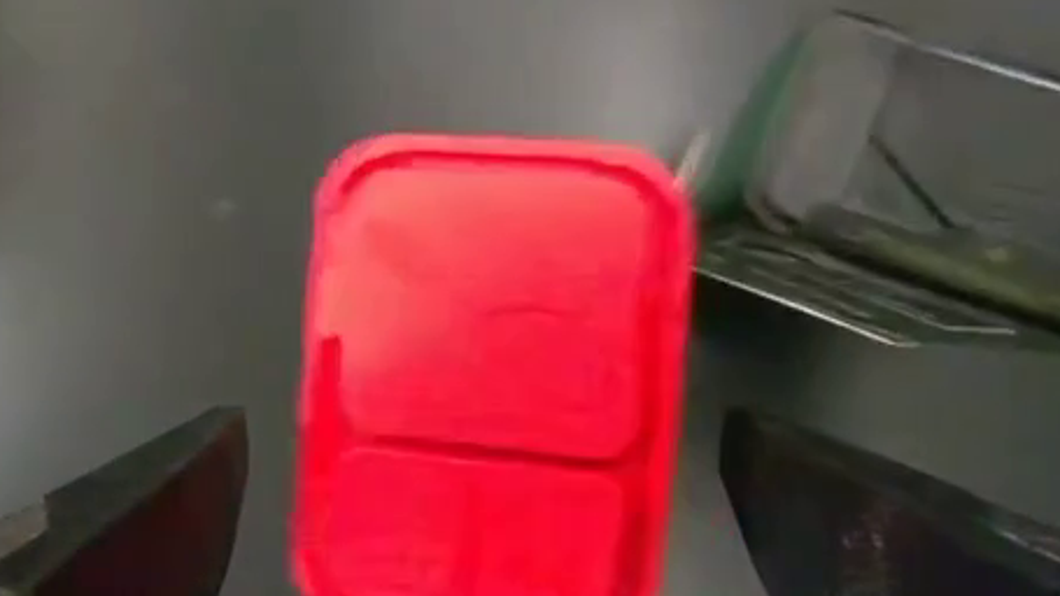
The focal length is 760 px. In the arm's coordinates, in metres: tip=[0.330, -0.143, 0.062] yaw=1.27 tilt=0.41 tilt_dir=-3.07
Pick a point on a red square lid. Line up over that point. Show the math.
Red square lid: at (497, 392)
Where the gripper would land: (488, 437)
Offset right in the image ≈ 0.002 m
Offset up in the image ≈ 0.008 m
Image right, in the arm's axes = (cos(yaw), sin(yaw)) = (cos(1.27), sin(1.27)) = (0.296, 0.955)
Image up, in the arm's axes = (-sin(yaw), cos(yaw)) = (-0.955, 0.296)
Move = offset right × image right + offset up × image up = 0.002 × (0.296, 0.955) + 0.008 × (-0.955, 0.296) = (-0.007, 0.004) m
New position = tip + move = (0.330, -0.143) + (-0.007, 0.004) = (0.323, -0.139) m
Distance to move = √((-0.007)² + 0.004²) = 0.008 m
Lined up already (within 0.02 m)? 0.008 < 0.02, so yes
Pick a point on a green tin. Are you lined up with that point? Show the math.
Green tin: at (928, 182)
Where the gripper would land: (488, 437)
Offset right in the image ≈ 0.089 m
Offset up in the image ≈ 0.047 m
Image right, in the arm's axes = (cos(yaw), sin(yaw)) = (cos(1.27), sin(1.27)) = (0.296, 0.955)
Image up, in the arm's axes = (-sin(yaw), cos(yaw)) = (-0.955, 0.296)
Move = offset right × image right + offset up × image up = 0.089 × (0.296, 0.955) + 0.047 × (-0.955, 0.296) = (-0.019, 0.099) m
New position = tip + move = (0.330, -0.143) + (-0.019, 0.099) = (0.311, -0.044) m
Distance to move = √((-0.019)² + 0.099²) = 0.101 m
Lined up (within 0.02 m)? 0.101 ≥ 0.02, so no
